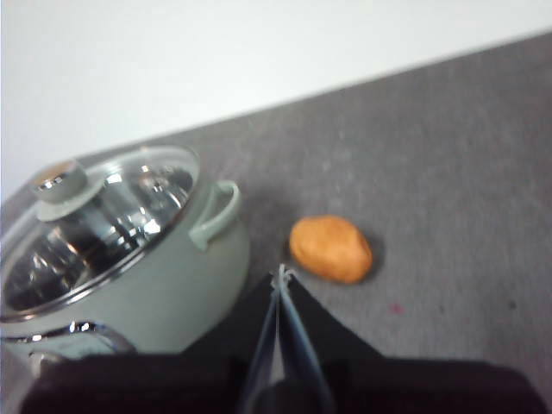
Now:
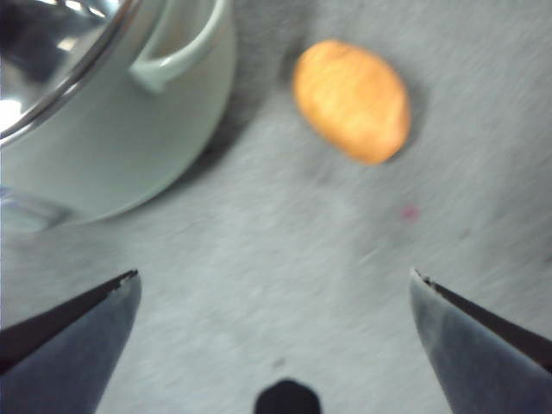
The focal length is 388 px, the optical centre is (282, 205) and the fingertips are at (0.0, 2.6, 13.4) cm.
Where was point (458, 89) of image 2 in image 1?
[400, 231]
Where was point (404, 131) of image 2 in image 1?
[368, 254]
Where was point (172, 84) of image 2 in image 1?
[212, 244]
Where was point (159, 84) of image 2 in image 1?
[204, 243]
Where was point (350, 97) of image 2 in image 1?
[324, 236]
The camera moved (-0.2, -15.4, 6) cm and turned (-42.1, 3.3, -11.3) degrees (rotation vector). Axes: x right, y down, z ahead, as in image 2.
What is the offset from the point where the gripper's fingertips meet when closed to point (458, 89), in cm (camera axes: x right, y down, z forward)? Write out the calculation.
In image 1: (400, 231)
Lens distortion: small
Without the rotation = (400, 231) rotated by (42.1, -3.3, 11.3) degrees = (424, -66)
Disparity in y = -66 - 89 = -155 px
Pixels from centre = -66 - 205 = -271 px
Depth = (focal length * move down - pixels from centre * move ahead) / disparity = (388 * (-15.4) - (-271) * 6) / (-155) = (-5975.2 - (-1626)) / (-155) = -4349.2 / (-155) = 28.1 cm
Right of the camera = (x - centre x) * depth / focal length = (458 - 282) * 28.1 / 388 = 12.7 cm
Down from the camera = (y - centre y) * depth / focal length = (89 - 205) * 28.1 / 388 = -8.4 cm
Offset = (right, down, depth) - fingertips = (12.7, -8.4, 28.1) - (0.0, 2.6, 13.4) = (12.7, -11.0, 14.7) cm
Is that point where the fingertips would close? no
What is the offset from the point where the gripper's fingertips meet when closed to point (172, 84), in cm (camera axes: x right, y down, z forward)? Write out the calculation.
In image 1: (212, 244)
Lens distortion: small
Without the rotation = (212, 244) rotated by (42.1, -3.3, 11.3) degrees = (193, -104)
Disparity in y = -104 - 84 = -188 px
Pixels from centre = -104 - 205 = -309 px
Depth = (focal length * move down - pixels from centre * move ahead) / disparity = (388 * (-15.4) - (-309) * 6) / (-188) = (-5975.2 - (-1854)) / (-188) = -4121.2 / (-188) = 21.9 cm
Right of the camera = (x - centre x) * depth / focal length = (172 - 282) * 21.9 / 388 = -6.2 cm
Down from the camera = (y - centre y) * depth / focal length = (84 - 205) * 21.9 / 388 = -6.8 cm
Offset = (right, down, depth) - fingertips = (-6.2, -6.8, 21.9) - (0.0, 2.6, 13.4) = (-6.2, -9.4, 8.5) cm
Is that point where the fingertips would close? no
